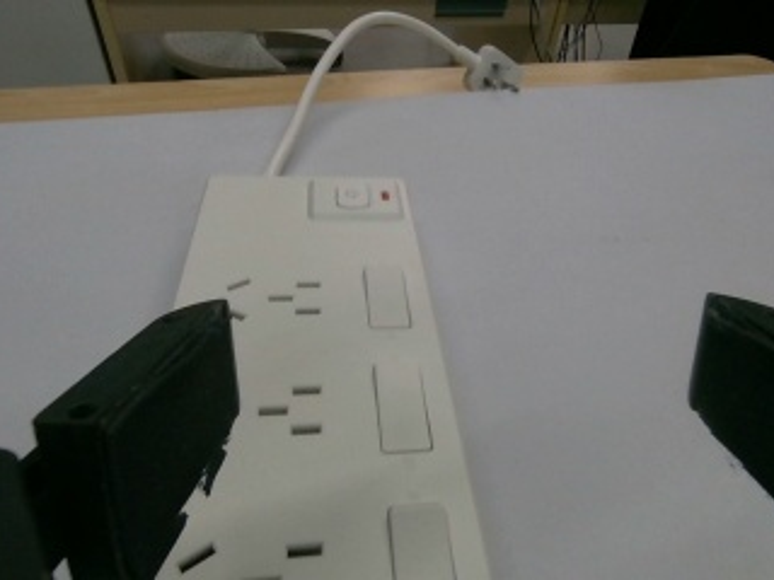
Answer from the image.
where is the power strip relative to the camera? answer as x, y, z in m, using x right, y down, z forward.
-0.017, 0.052, 0.129

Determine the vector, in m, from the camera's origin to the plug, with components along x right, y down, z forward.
0.065, -0.161, 0.389

